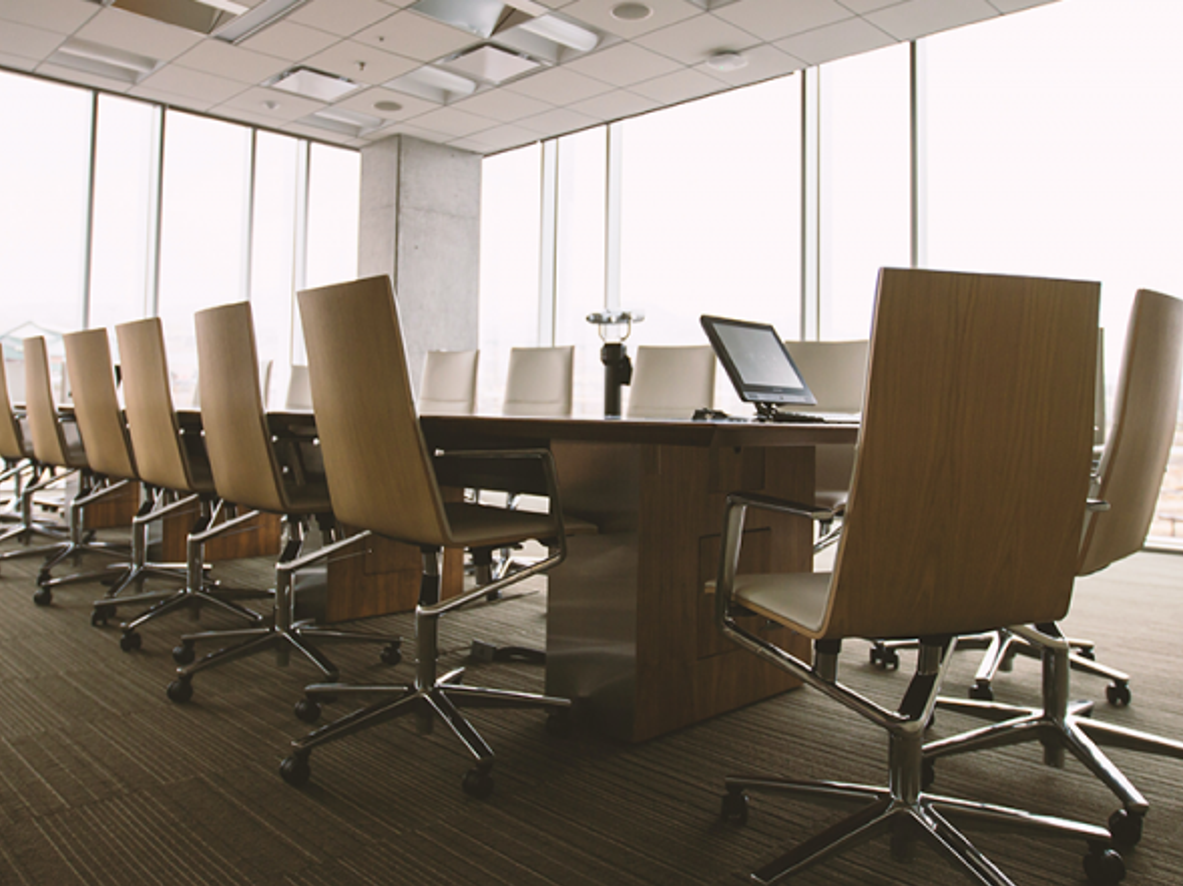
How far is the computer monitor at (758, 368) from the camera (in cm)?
281.2
